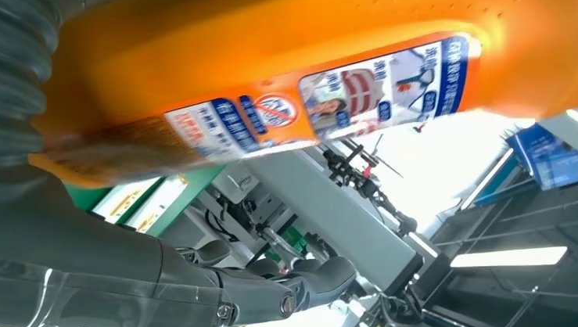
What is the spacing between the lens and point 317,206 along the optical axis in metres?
1.534

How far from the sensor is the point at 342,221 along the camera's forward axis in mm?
1509

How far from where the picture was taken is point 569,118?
4.352ft

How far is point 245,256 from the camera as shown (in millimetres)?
2472

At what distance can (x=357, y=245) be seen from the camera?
1.478 meters
